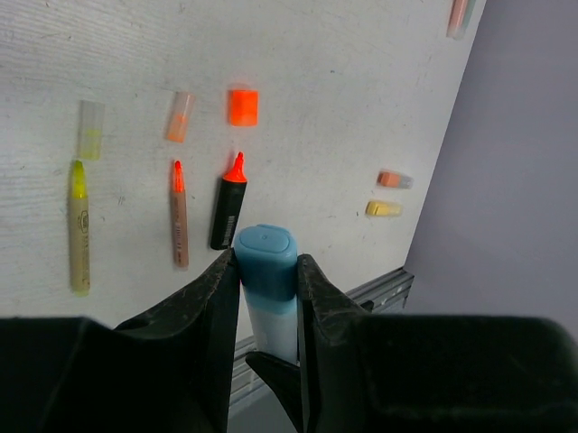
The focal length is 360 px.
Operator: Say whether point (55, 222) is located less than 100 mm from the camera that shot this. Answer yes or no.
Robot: no
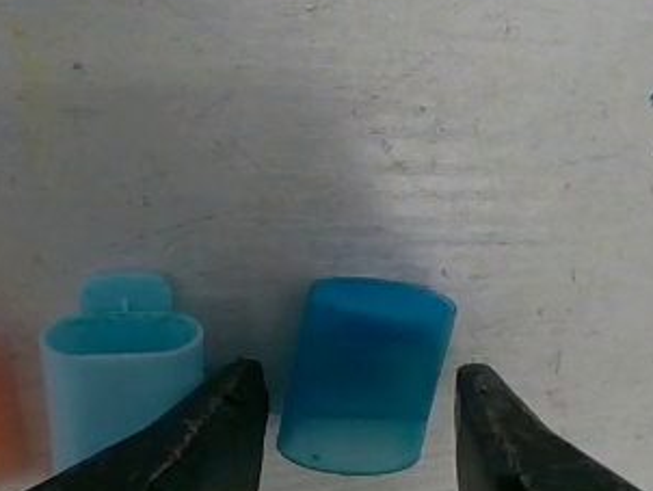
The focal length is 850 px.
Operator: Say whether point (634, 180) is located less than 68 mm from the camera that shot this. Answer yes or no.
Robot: no
